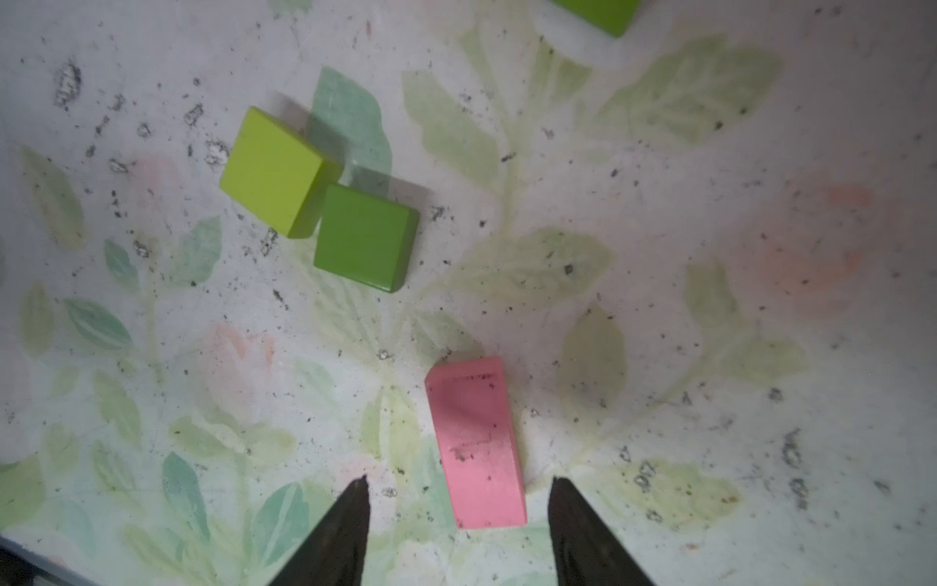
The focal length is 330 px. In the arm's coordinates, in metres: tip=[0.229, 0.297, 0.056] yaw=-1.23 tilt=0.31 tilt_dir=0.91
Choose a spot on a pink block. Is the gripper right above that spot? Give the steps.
Pink block: pixel (466, 389)
Spot straight below the gripper: (469, 438)
Error right in the picture ≈ -0.001 m
Error up in the picture ≈ 0.018 m
Picture right, in the arm's axes = (cos(yaw), sin(yaw)) = (cos(-1.23), sin(-1.23)) = (0.334, -0.942)
Picture up, in the arm's axes = (-sin(yaw), cos(yaw)) = (0.942, 0.334)
Move = error right × picture right + error up × picture up = -0.001 × (0.334, -0.942) + 0.018 × (0.942, 0.334) = (0.017, 0.007) m
New position = tip + move = (0.229, 0.297) + (0.017, 0.007) = (0.246, 0.304) m
Distance to move = √(0.017² + 0.007²) = 0.018 m
Lined up (within 0.02 m)? 0.018 < 0.02, so yes
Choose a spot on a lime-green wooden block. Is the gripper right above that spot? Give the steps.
Lime-green wooden block: pixel (278, 174)
Spot straight below the gripper: (469, 438)
Error right in the picture ≈ -0.066 m
Error up in the picture ≈ 0.088 m
Picture right, in the arm's axes = (cos(yaw), sin(yaw)) = (cos(-1.23), sin(-1.23)) = (0.334, -0.942)
Picture up, in the arm's axes = (-sin(yaw), cos(yaw)) = (0.942, 0.334)
Move = error right × picture right + error up × picture up = -0.066 × (0.334, -0.942) + 0.088 × (0.942, 0.334) = (0.061, 0.092) m
New position = tip + move = (0.229, 0.297) + (0.061, 0.092) = (0.290, 0.389) m
Distance to move = √(0.061² + 0.092²) = 0.110 m
Lined up (within 0.02 m)? 0.110 ≥ 0.02, so no
